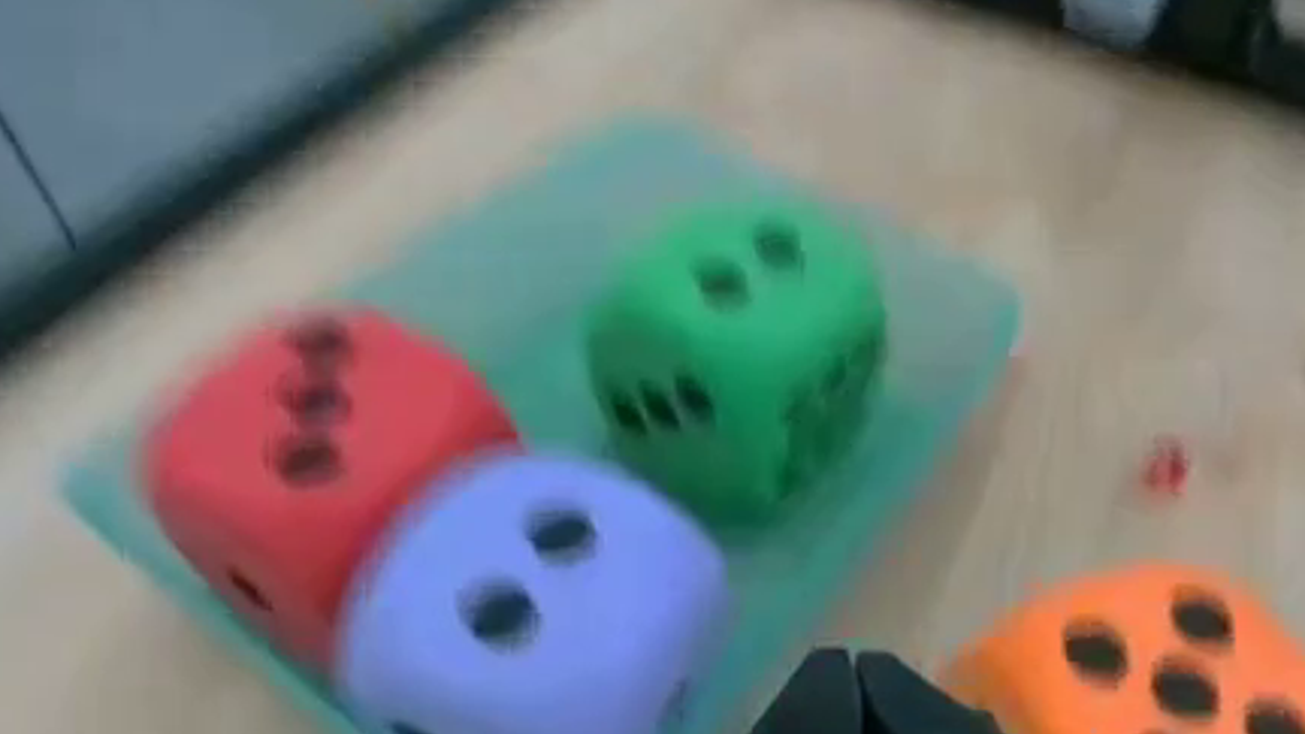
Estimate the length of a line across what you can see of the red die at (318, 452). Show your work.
True size ≈ 8.9 cm
Opposite edges: (208, 582), (418, 336)
Apparent size = √((418 - 208)² + (582 - 336)²) = 323 px
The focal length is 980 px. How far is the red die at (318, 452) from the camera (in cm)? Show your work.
Distance from the camera = focal length · true size / apparent size = 980 · 8.9 / 323 = 27.0 cm
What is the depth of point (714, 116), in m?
0.51
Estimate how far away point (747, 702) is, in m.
0.31
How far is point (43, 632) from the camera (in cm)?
30.5
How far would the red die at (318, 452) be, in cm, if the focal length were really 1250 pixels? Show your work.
Distance from the camera = focal length · true size / apparent size = 1250 · 8.9 / 323 = 34.4 cm
